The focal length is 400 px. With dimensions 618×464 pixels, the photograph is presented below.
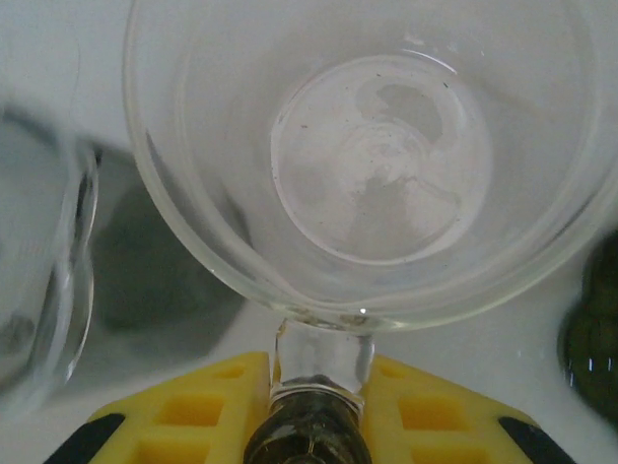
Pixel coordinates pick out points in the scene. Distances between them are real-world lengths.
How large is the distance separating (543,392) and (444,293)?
48 millimetres

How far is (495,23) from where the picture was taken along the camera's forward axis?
164mm

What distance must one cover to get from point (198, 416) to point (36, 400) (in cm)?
18.3

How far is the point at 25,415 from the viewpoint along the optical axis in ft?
0.659

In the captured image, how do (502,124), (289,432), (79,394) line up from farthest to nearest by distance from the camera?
(79,394) > (502,124) > (289,432)

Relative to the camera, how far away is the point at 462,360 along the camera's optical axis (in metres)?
0.150

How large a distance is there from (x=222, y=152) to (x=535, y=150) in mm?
134

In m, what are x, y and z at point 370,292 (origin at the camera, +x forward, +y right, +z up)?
(0.168, 0.026, -0.026)

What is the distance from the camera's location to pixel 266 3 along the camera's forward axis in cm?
18.8

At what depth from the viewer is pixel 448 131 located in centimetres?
16.7

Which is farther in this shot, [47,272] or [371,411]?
[47,272]

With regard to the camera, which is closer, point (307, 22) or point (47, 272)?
point (307, 22)

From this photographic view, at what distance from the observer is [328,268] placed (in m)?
0.172

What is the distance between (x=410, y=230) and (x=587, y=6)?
109 millimetres

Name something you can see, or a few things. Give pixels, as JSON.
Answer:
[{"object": "glass jug", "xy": [366, 159]}, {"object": "glass handle", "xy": [324, 353]}]

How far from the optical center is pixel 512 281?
0.160 meters

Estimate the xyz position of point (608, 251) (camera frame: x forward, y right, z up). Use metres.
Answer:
(0.130, 0.098, -0.006)

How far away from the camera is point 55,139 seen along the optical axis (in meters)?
0.217
